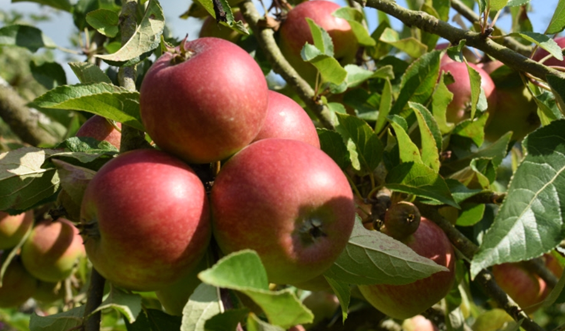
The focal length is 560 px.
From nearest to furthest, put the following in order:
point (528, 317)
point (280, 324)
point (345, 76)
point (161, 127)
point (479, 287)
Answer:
point (280, 324) → point (161, 127) → point (528, 317) → point (345, 76) → point (479, 287)

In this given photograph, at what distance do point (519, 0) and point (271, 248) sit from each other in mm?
733

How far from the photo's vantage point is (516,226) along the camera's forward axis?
0.67 metres

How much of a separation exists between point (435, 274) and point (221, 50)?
0.63 metres

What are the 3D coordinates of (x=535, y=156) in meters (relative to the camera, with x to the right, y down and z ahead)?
(0.35, -0.01, 0.75)

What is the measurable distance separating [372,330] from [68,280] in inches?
46.4

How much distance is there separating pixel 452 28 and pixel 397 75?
1.87ft

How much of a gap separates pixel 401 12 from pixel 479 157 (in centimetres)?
36

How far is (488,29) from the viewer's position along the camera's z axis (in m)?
1.05

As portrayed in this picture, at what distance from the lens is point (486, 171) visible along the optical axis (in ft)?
4.20

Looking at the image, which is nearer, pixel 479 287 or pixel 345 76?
pixel 345 76

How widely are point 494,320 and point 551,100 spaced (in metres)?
0.92

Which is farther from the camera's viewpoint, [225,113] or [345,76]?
[345,76]

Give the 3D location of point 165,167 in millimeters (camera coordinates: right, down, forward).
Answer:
(-157, 2, 758)

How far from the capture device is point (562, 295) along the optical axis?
3.54ft

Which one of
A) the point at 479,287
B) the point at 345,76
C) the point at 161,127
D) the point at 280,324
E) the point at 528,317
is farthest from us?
the point at 479,287

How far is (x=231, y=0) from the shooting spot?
160 cm

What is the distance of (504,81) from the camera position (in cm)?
154

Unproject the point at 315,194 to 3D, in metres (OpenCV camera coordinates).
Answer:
(0.04, 0.04, 0.75)

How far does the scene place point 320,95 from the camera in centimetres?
146

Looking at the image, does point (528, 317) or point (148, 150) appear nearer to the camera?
point (148, 150)

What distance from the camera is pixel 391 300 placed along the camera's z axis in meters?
1.13

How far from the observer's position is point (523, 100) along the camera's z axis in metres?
1.52
